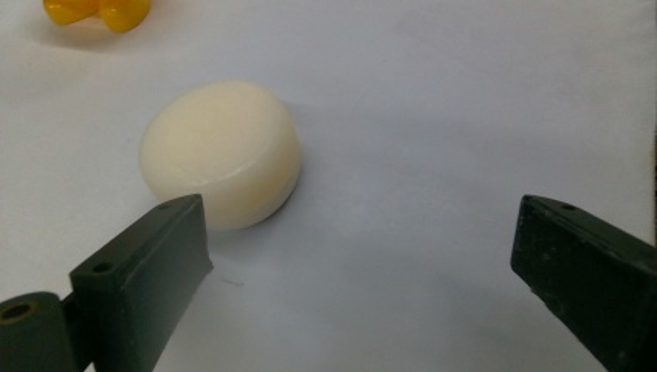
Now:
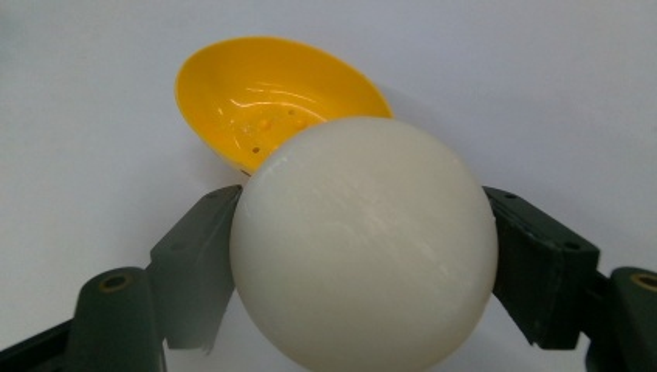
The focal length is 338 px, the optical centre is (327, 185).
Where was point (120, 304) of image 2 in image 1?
on the gripper
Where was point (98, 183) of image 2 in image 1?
out of view
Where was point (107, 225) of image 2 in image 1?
out of view
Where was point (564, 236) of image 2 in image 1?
on the gripper
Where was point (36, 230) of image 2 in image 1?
out of view
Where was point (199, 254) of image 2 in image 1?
on the gripper
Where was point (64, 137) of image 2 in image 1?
out of view
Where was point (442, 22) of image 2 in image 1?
out of view
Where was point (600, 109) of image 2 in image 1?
out of view
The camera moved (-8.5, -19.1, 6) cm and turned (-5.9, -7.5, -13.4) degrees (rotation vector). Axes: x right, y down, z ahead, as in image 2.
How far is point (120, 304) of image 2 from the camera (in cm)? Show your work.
Same point in image 1: it moves with the camera, so can't triangulate
Estimated depth ≈ 5.7 cm
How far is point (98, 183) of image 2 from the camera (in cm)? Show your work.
Same point in image 1: out of view, so can't triangulate
Estimated depth ≈ 23.0 cm
